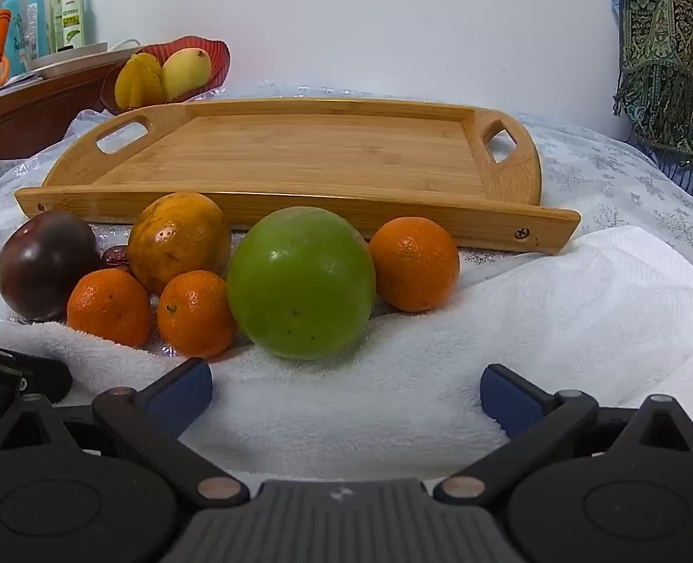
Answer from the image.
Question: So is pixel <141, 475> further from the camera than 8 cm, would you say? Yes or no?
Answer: No.

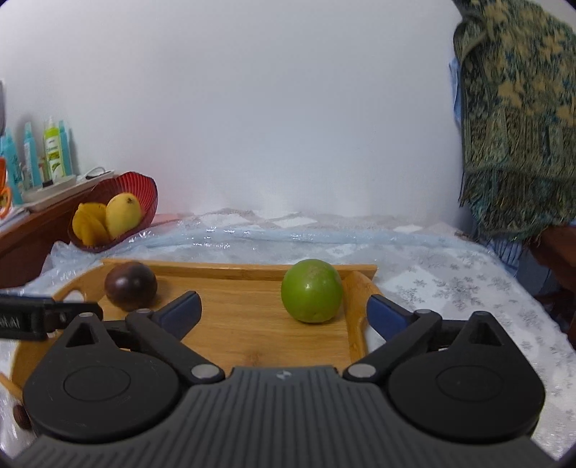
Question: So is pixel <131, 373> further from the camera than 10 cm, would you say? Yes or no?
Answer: No.

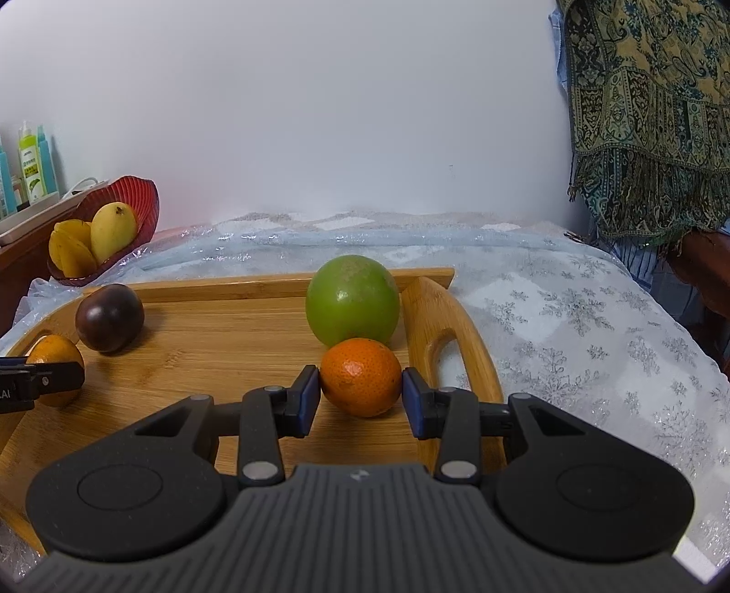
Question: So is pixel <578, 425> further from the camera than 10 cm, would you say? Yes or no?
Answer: No.

